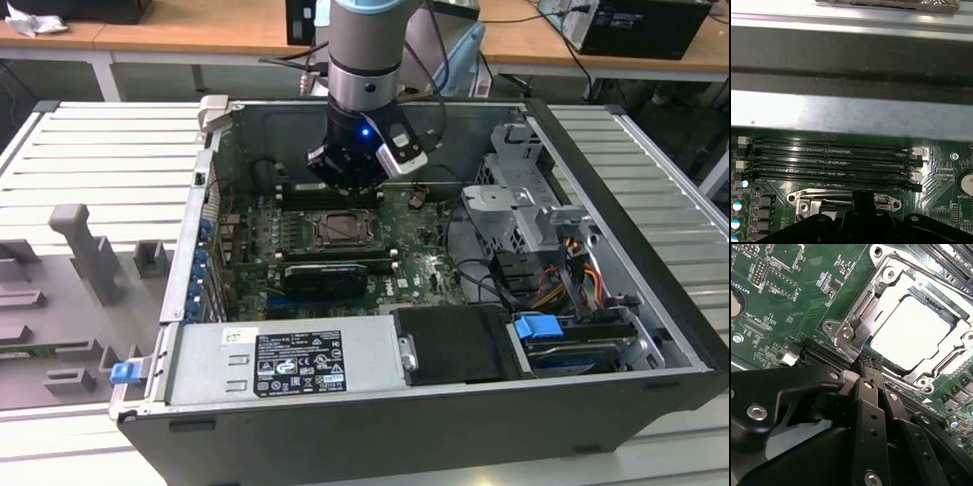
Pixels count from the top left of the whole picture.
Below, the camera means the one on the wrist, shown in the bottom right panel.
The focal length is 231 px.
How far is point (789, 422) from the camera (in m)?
0.100
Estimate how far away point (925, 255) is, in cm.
13.1
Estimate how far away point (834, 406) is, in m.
0.110
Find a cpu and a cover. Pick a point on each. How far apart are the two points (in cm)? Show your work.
Cpu: pixel (912, 331), depth ≈ 15.1 cm
Cover: pixel (860, 316), depth ≈ 15.0 cm
Difference across the image ≈ 3.6 cm
Depth difference = 15.1 - 15.0 = 0.1 cm
Distance = √(difference across the image² + depth difference²) = √(3.6² + 0.1²) = 3.6 cm
